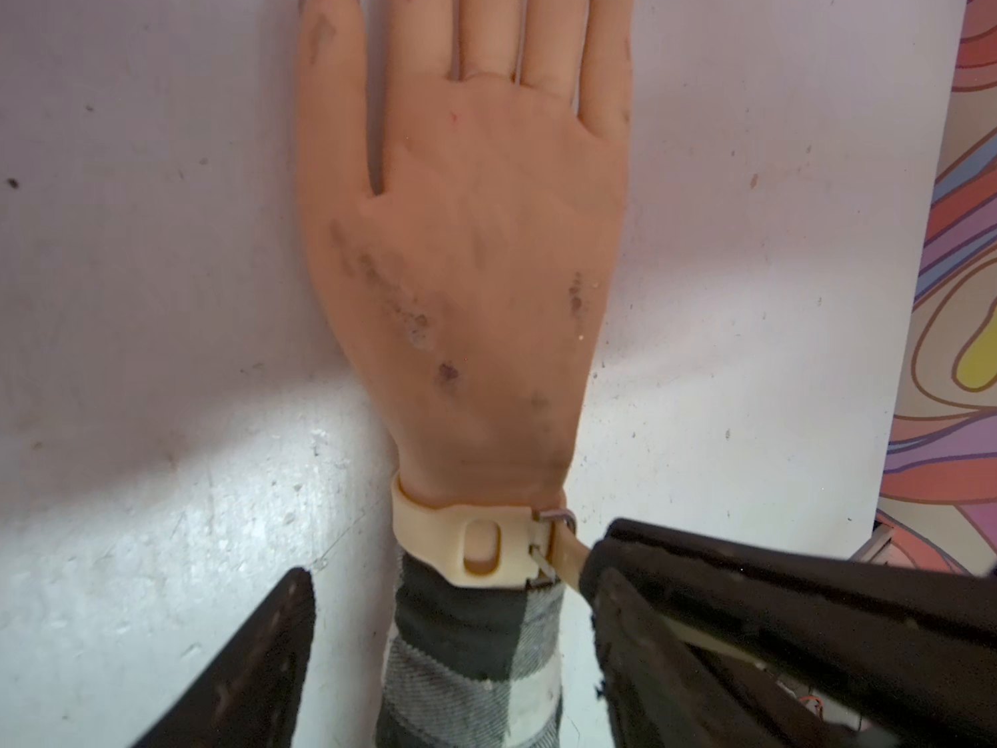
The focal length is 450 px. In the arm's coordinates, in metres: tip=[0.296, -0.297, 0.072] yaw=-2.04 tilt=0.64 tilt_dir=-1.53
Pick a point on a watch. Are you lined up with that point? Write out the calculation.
Watch: pixel (471, 548)
Where the gripper would land if it went straight down: (348, 486)
Offset right in the image ≈ 0.022 m
Offset up in the image ≈ -0.007 m
Image right, in the arm's axes = (cos(yaw), sin(yaw)) = (cos(-2.04), sin(-2.04)) = (-0.452, -0.892)
Image up, in the arm's axes = (-sin(yaw), cos(yaw)) = (0.892, -0.452)
Move = offset right × image right + offset up × image up = 0.022 × (-0.452, -0.892) + (-0.007) × (0.892, -0.452) = (-0.016, -0.016) m
Goal = tip + move = (0.296, -0.297) + (-0.016, -0.016) = (0.280, -0.313) m
Length of the move = √((-0.016)² + (-0.016)²) = 0.023 m
Lined up (within 0.02 m)? 0.023 ≥ 0.02, so no
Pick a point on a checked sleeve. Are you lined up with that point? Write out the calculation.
Checked sleeve: pixel (464, 647)
Where the gripper would land if it went straight down: (348, 486)
Offset right in the image ≈ 0.017 m
Offset up in the image ≈ -0.034 m
Image right, in the arm's axes = (cos(yaw), sin(yaw)) = (cos(-2.04), sin(-2.04)) = (-0.452, -0.892)
Image up, in the arm's axes = (-sin(yaw), cos(yaw)) = (0.892, -0.452)
Move = offset right × image right + offset up × image up = 0.017 × (-0.452, -0.892) + (-0.034) × (0.892, -0.452) = (-0.038, 0.000) m
Goal = tip + move = (0.296, -0.297) + (-0.038, 0.000) = (0.258, -0.297) m
Length of the move = √((-0.038)² + 0.000²) = 0.038 m
Lined up (within 0.02 m)? 0.038 ≥ 0.02, so no
